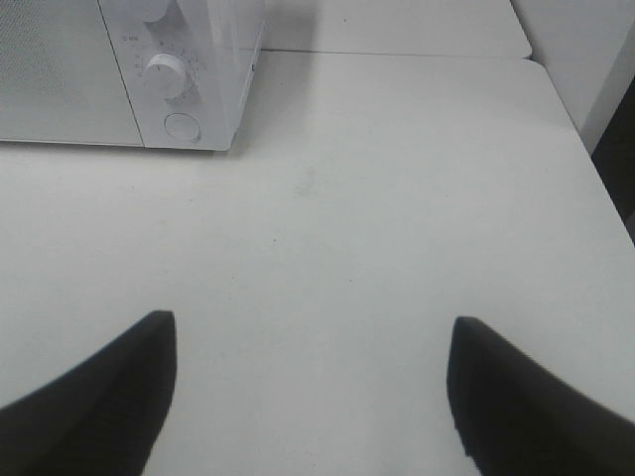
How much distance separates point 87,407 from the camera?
0.244 feet

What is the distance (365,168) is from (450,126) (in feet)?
0.417

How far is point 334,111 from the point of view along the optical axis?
60.0cm

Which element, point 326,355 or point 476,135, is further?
point 476,135

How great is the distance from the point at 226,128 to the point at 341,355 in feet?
0.858

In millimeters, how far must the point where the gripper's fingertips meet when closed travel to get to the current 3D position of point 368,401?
258

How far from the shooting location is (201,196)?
1.644 feet

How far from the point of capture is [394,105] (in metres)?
0.609

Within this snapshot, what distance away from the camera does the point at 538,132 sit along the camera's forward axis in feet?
1.875

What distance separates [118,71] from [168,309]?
0.752 ft

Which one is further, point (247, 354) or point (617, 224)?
point (617, 224)

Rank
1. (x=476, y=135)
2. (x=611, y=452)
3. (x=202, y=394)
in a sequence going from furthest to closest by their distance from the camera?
(x=476, y=135), (x=202, y=394), (x=611, y=452)

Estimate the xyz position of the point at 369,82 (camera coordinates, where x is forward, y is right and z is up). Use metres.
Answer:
(0.642, 0.067, 0.176)

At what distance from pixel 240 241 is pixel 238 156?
0.410 ft

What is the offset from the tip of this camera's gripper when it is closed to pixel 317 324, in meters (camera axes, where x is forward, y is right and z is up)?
(0.278, 0.000, -0.054)

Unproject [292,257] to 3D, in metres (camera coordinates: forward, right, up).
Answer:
(0.446, -0.023, -0.035)

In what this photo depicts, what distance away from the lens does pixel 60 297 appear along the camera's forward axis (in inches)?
16.48

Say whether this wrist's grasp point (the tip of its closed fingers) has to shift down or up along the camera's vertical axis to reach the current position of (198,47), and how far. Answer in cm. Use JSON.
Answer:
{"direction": "up", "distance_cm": 18.5}

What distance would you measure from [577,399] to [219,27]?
44.8 centimetres

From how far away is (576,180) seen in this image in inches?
20.34

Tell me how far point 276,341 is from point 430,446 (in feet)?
0.436

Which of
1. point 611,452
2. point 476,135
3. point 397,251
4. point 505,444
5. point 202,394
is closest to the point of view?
point 611,452

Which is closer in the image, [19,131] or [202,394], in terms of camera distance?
[202,394]

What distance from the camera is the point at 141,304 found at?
0.412 meters

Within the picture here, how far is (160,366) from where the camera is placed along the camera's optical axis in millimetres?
105

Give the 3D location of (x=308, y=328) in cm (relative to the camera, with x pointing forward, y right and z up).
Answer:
(39.6, -0.8, -8.8)

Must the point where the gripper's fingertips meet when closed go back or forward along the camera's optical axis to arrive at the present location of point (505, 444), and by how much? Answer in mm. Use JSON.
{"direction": "back", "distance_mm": 27}
